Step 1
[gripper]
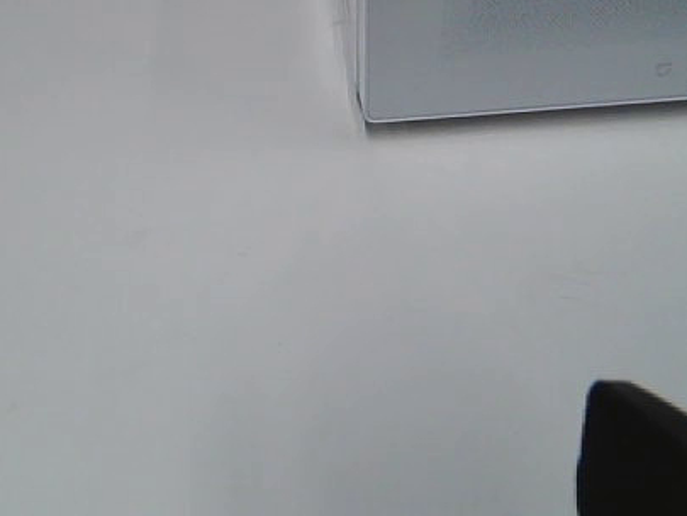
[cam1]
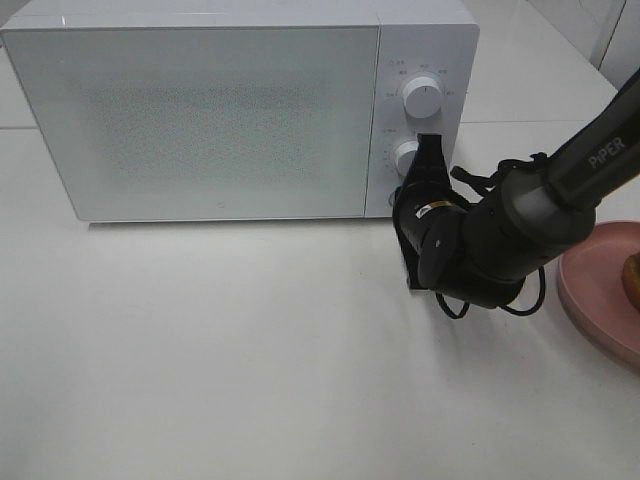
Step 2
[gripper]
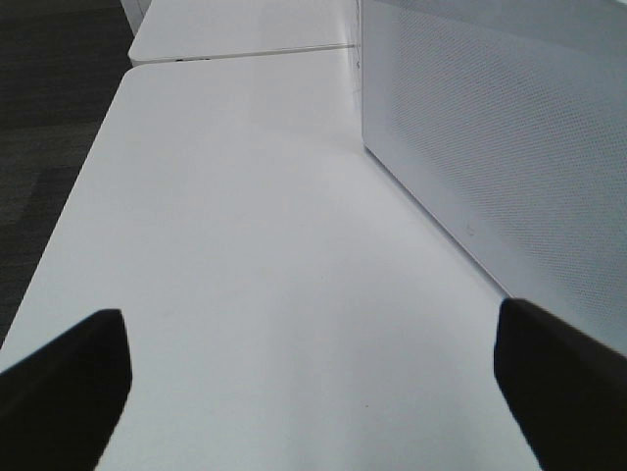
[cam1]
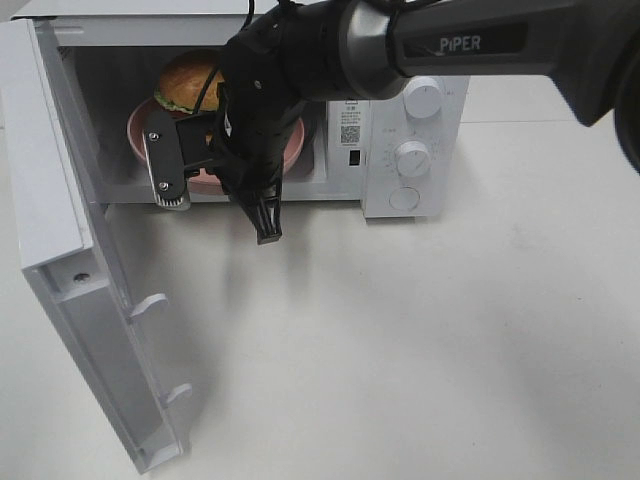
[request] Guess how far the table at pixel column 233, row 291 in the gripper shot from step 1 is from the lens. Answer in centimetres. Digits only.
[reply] 46.1
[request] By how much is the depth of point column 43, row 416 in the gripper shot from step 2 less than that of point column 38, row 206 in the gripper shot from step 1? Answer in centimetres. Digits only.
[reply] 42.2
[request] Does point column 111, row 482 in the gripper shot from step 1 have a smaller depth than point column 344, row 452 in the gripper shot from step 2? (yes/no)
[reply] No.
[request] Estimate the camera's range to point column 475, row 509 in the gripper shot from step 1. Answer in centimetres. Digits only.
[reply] 38.1
